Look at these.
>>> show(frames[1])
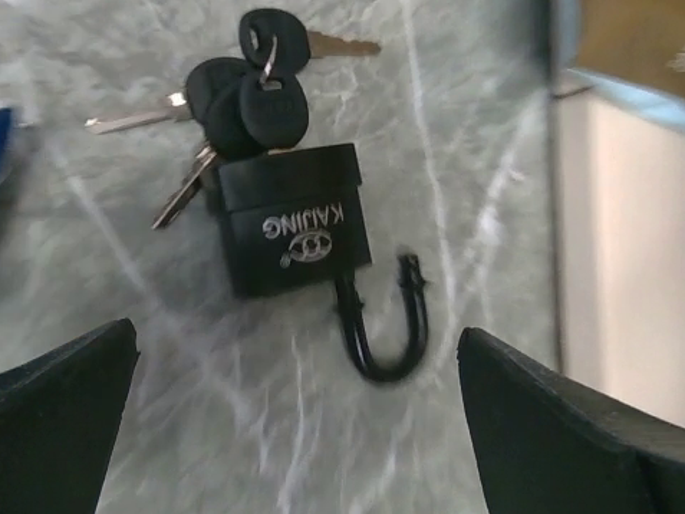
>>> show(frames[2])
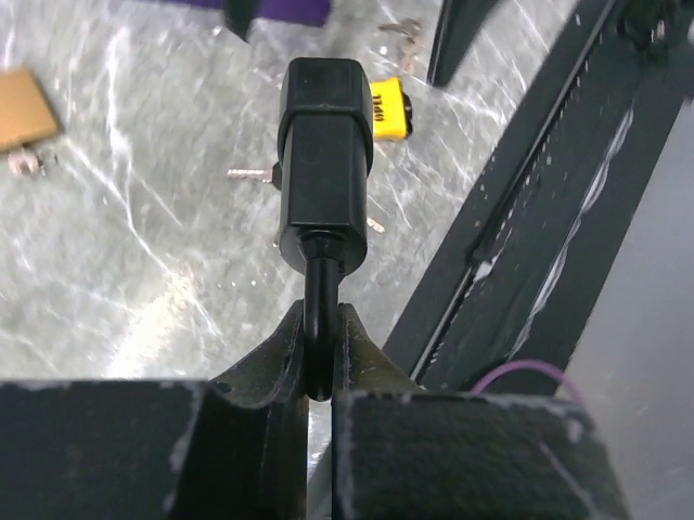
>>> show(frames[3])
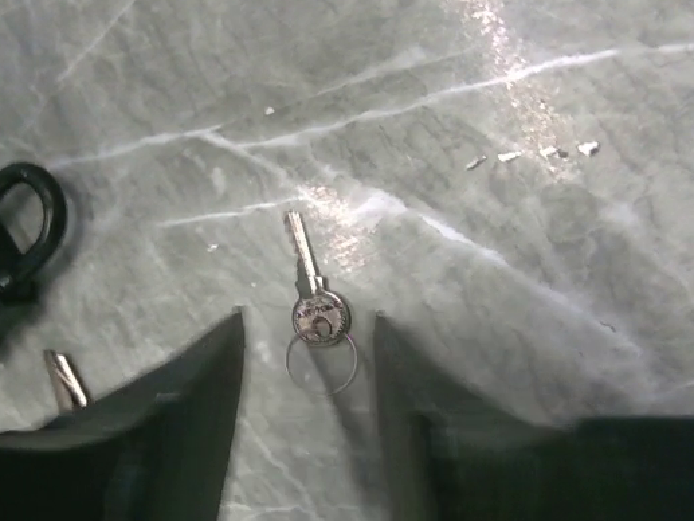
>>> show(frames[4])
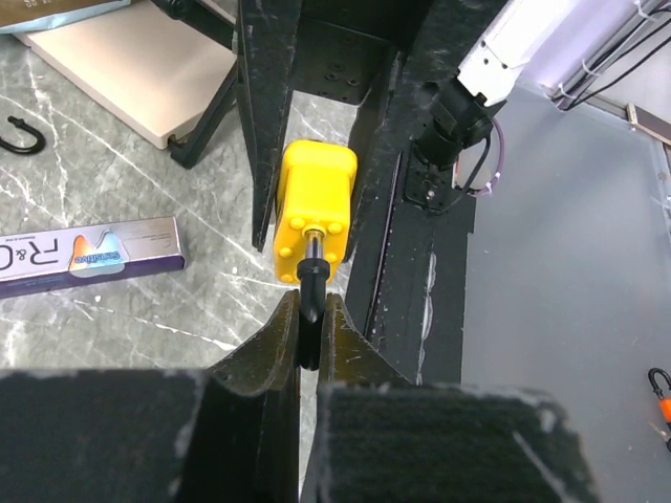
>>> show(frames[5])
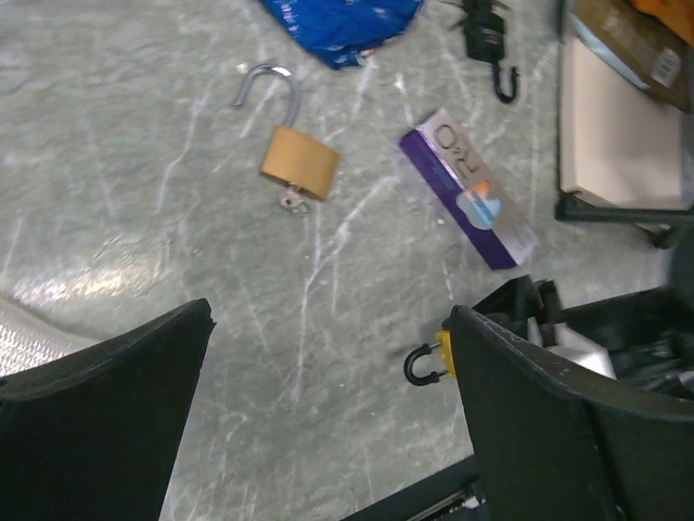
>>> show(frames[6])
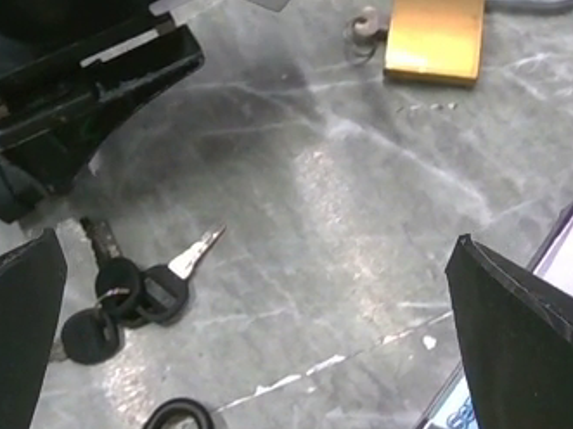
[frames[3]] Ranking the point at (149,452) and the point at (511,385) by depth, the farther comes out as the point at (511,385).
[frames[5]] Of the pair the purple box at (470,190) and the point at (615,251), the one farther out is the point at (615,251).
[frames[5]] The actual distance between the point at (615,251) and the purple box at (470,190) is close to 0.302 m.
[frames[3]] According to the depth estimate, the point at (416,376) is 0.097 m from the camera.
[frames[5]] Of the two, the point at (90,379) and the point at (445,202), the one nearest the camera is the point at (90,379).
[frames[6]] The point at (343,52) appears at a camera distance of 0.386 m.
